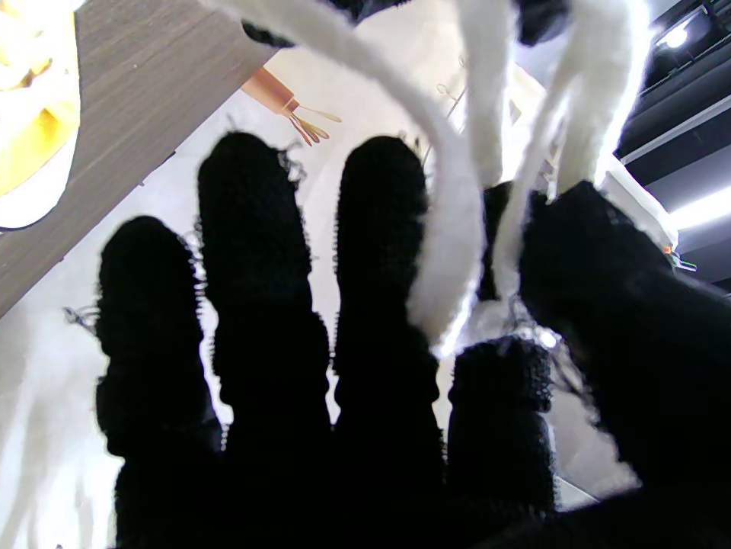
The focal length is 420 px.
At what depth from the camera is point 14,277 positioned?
29.8 cm

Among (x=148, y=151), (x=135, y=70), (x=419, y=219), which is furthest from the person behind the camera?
(x=148, y=151)

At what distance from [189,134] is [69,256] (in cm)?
20.6

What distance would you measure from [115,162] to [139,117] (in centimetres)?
4.7

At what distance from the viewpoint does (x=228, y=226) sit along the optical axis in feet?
0.28

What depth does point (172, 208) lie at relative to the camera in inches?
18.49

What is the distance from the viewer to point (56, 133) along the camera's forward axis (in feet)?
0.49

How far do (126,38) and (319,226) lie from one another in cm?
36.9

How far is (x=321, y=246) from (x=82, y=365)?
1.068 feet

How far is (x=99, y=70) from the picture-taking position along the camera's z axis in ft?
0.78

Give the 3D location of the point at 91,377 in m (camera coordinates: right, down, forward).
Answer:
(-0.247, 0.093, 0.357)

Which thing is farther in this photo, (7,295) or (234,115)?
(234,115)

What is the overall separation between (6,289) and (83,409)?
12.0cm

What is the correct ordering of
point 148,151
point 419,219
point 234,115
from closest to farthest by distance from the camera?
1. point 419,219
2. point 148,151
3. point 234,115

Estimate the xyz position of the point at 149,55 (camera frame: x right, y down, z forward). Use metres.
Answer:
(-0.154, -0.156, 0.288)

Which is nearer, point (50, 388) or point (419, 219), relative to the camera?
point (419, 219)

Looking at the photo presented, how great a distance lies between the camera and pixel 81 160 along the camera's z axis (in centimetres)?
28.8

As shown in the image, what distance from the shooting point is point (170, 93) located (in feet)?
1.21

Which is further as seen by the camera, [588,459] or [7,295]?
[588,459]

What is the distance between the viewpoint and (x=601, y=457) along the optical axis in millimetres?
659

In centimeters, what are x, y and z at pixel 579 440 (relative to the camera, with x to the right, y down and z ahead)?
(32.8, 25.6, 65.8)

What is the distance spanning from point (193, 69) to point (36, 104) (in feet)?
0.95

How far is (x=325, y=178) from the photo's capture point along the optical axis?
0.62m
